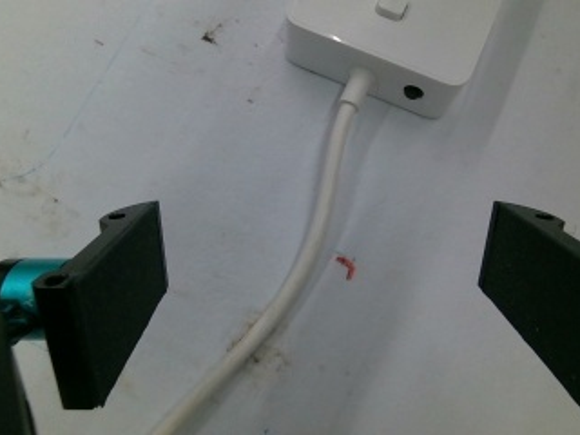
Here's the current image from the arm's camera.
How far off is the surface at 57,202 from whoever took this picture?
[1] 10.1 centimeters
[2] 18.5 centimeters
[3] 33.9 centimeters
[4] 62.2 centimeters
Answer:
2
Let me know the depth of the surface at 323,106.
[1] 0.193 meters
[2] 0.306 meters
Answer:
1
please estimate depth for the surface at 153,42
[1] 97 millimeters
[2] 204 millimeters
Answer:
2
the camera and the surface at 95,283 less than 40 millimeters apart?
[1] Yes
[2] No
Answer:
2
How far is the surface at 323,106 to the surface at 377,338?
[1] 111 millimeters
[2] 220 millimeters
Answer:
1
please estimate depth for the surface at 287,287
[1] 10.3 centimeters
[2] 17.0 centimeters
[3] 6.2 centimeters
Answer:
2
